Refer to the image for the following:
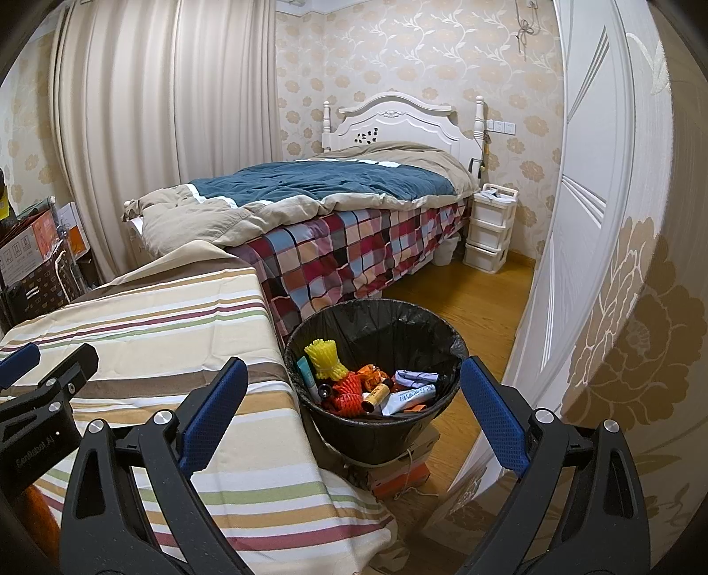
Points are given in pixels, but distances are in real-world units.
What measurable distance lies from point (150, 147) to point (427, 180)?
1.939 metres

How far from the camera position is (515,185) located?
169.4 cm

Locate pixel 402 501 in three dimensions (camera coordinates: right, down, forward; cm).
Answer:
(14.1, 63.5, 60.7)

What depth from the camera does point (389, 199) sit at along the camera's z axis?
0.954 metres

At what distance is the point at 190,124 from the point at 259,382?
7.325ft

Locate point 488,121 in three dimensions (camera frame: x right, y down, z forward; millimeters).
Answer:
(1002, -1229, 1595)

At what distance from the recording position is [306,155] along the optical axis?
2650 mm

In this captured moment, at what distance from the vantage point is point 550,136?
1346mm

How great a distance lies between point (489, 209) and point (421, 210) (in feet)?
2.254

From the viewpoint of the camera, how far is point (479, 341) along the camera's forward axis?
1.205 m

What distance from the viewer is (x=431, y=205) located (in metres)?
1.233

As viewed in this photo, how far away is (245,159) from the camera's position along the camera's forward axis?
2.159m

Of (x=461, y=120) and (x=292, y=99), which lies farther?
(x=292, y=99)

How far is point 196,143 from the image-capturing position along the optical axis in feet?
5.550

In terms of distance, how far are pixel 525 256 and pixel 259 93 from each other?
8.877ft

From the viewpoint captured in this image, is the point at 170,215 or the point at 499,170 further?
the point at 499,170

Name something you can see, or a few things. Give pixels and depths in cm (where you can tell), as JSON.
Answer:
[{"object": "black-lined trash bin", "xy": [376, 319], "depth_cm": 49.8}, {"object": "bed", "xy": [345, 212], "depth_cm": 86.4}, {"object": "orange net", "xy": [349, 391]}, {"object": "yellow foam net", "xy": [325, 358]}, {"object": "striped table", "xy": [176, 319], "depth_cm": 33.4}, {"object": "box", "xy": [400, 476], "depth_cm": 55.5}]

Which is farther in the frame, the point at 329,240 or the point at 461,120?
the point at 461,120
